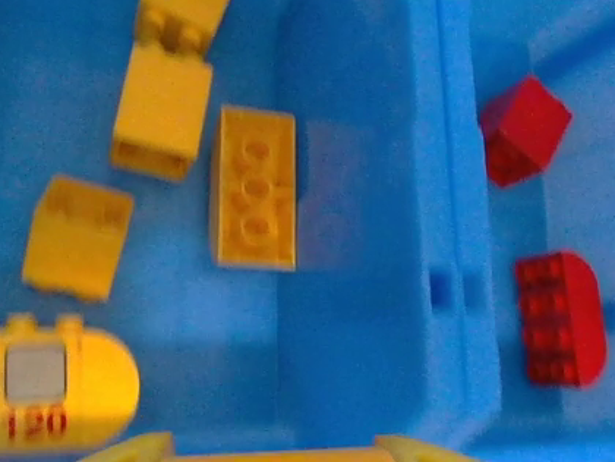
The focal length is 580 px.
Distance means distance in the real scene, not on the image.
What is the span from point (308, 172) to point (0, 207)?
0.120 meters

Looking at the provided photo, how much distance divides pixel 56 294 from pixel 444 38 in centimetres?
16.4

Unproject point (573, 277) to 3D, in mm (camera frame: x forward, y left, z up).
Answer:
(273, -123, -22)

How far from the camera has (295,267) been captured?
23.0 cm

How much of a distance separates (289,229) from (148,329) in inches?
2.73

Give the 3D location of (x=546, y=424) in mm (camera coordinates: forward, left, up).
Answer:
(284, -117, -95)

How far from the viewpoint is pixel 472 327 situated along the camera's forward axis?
154mm

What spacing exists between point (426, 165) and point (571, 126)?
181mm

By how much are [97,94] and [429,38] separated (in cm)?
14.1

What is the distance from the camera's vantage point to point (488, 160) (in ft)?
0.975

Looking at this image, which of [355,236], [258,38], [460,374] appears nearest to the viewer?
[460,374]

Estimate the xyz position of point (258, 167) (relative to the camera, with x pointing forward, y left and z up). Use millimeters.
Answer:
(234, 20, 25)

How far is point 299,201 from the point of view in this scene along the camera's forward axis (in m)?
0.235

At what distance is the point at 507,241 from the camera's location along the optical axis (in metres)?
0.303

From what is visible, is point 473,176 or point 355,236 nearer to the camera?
point 473,176

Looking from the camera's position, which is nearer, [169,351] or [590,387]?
[169,351]

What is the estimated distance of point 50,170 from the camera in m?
0.225

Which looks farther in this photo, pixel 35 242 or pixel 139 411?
pixel 139 411

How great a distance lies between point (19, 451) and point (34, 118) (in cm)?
12.8

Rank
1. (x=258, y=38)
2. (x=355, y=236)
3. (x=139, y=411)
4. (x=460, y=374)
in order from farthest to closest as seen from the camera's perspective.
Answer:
(x=258, y=38), (x=139, y=411), (x=355, y=236), (x=460, y=374)

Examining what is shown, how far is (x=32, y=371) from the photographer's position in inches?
7.04

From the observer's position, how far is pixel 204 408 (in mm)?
228

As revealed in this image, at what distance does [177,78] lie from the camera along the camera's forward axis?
0.220 meters
